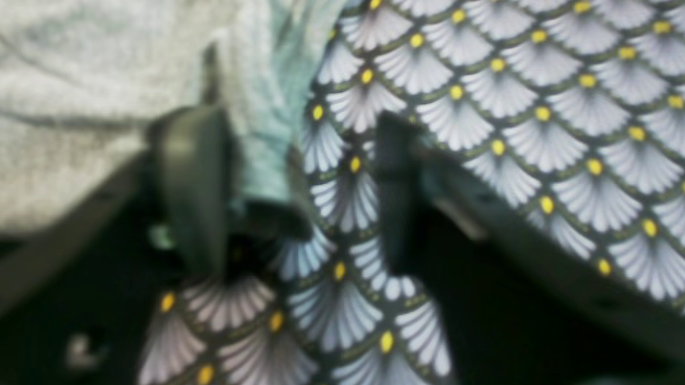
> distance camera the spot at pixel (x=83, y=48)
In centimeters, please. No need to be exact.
approximately 13 centimeters
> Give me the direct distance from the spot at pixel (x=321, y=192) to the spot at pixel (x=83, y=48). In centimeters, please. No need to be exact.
approximately 10 centimeters
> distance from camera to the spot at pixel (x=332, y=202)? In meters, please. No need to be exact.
approximately 0.15 meters
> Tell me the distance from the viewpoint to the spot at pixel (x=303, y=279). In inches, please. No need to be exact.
approximately 6 inches
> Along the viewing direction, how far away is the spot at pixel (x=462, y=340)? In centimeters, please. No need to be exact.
approximately 8 centimeters
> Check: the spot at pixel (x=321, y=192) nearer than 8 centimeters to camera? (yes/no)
no
